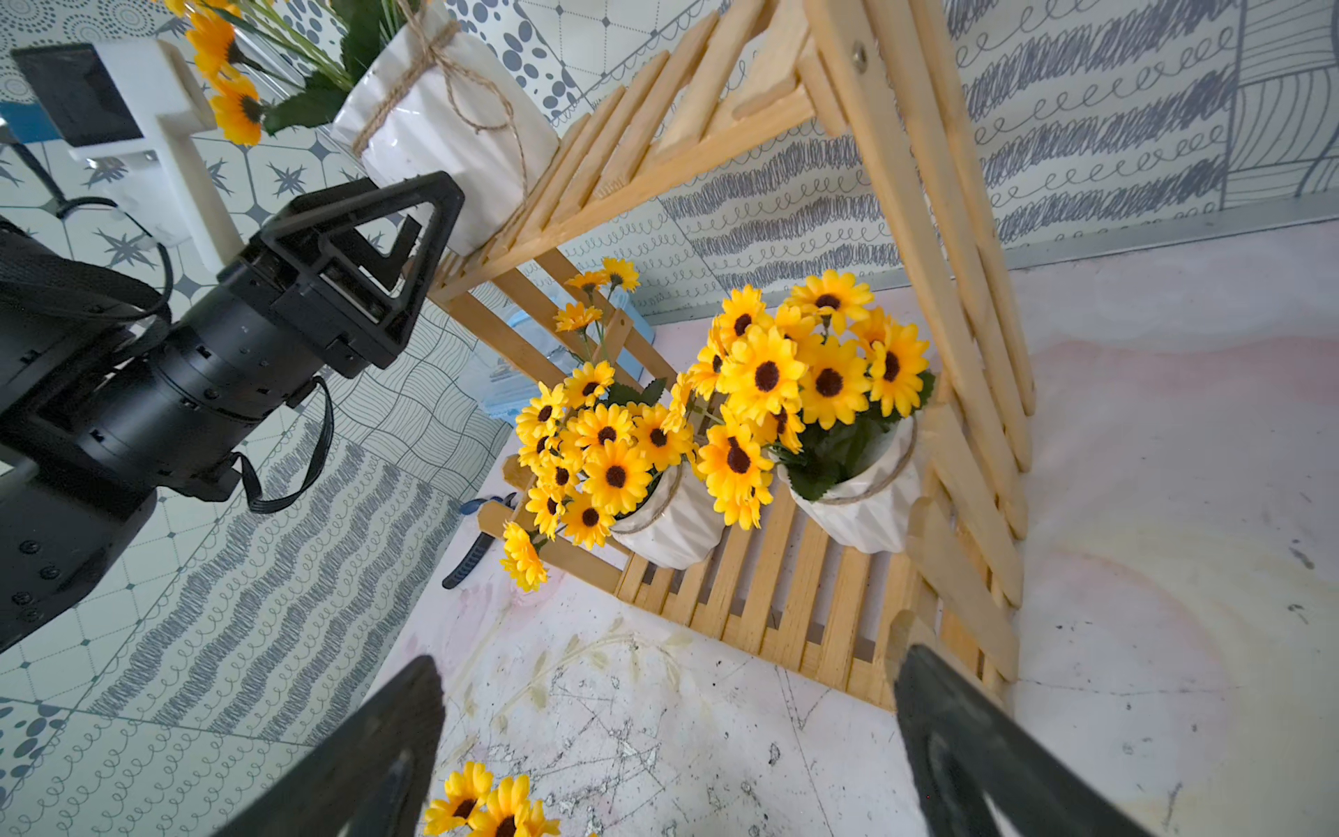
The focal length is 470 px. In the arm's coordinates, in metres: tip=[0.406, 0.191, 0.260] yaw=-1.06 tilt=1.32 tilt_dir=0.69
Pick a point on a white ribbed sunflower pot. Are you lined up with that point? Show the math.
White ribbed sunflower pot: at (671, 530)
Spot straight below the gripper: (950, 827)
Gap right in the picture: about -0.113 m
Gap up in the picture: about 0.160 m
Picture right, in the arm's axes = (cos(yaw), sin(yaw)) = (cos(-1.06), sin(-1.06)) = (0.489, -0.872)
Picture up, in the arm's axes = (-sin(yaw), cos(yaw)) = (0.872, 0.489)
Move = gap right * picture right + gap up * picture up = -0.113 * (0.489, -0.872) + 0.160 * (0.872, 0.489) = (0.084, 0.177) m
Goal = tip + move = (0.406, 0.191) + (0.084, 0.177) = (0.490, 0.368) m
Distance to move = sqrt(0.084^2 + 0.177^2) = 0.196 m
Lined up (within 0.02 m)? 0.196 >= 0.02, so no
